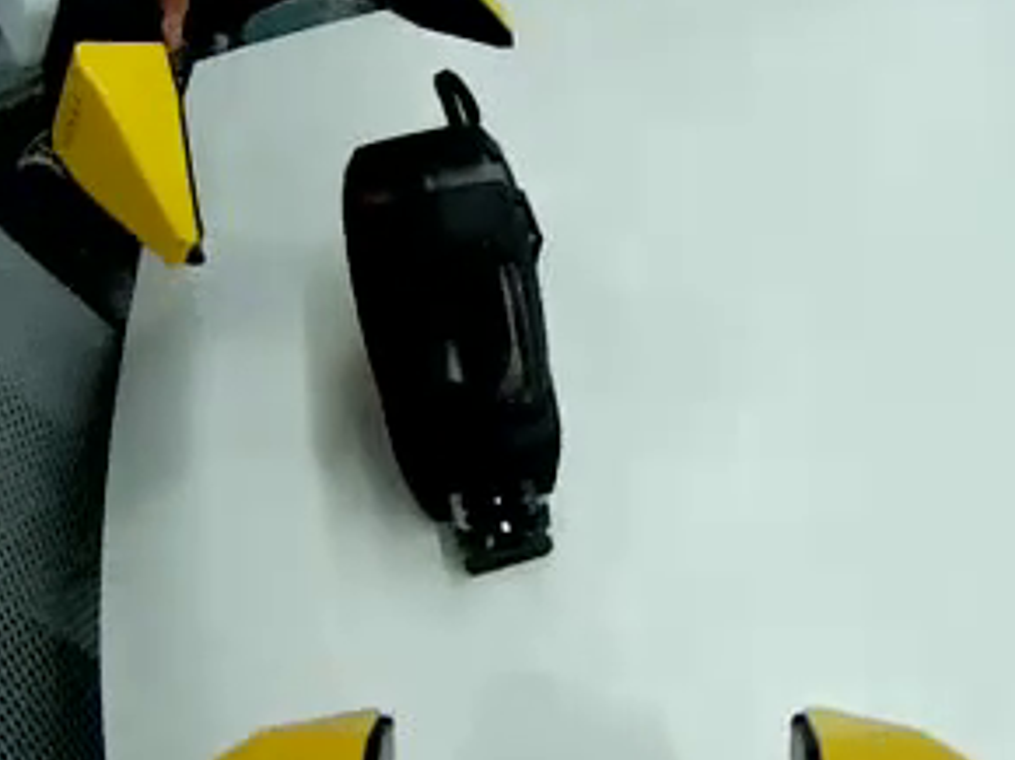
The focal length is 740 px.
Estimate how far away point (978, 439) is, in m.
0.221
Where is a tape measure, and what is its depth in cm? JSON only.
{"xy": [453, 330], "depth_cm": 17.1}
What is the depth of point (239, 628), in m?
0.179
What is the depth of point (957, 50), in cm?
43.5
